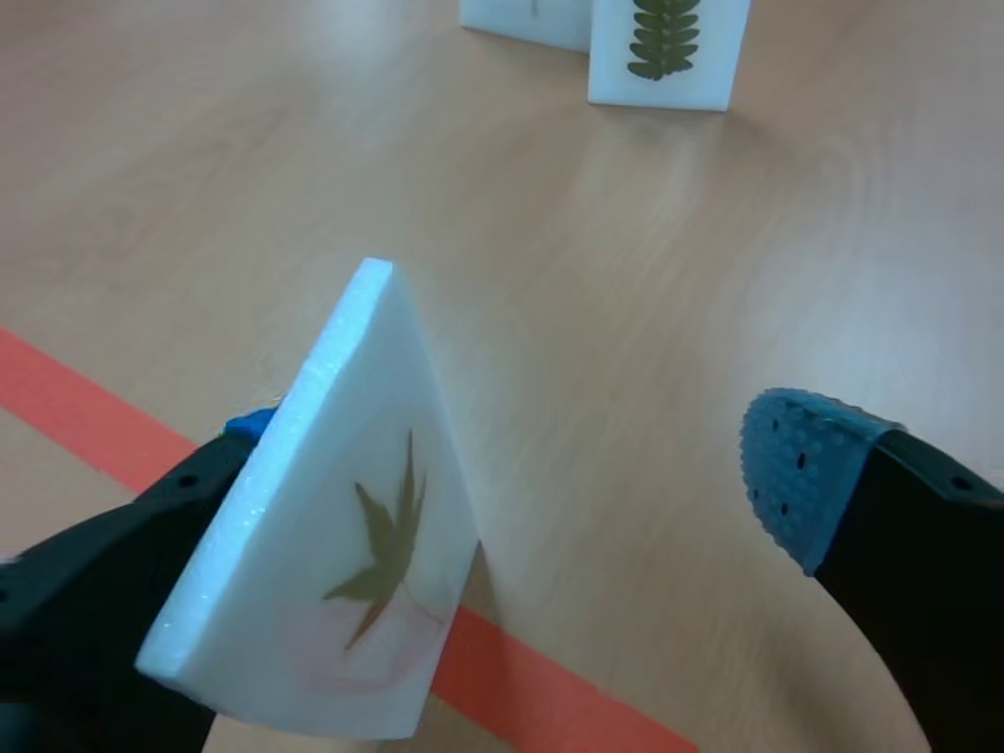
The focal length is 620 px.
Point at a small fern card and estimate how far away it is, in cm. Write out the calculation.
Position in the image: (664, 54)
Endpoints: (592, 48), (738, 55)
Size in pixels = sqrt((738 - 592)^2 + (55 - 48)^2) = 146 px
Physical size ≈ 6.2 cm
Distance = focal length * physical size / size in pixels = 620 * 6.2 / 146 = 26.3 cm
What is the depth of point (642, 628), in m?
0.144
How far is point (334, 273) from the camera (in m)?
0.217
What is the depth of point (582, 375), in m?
0.188
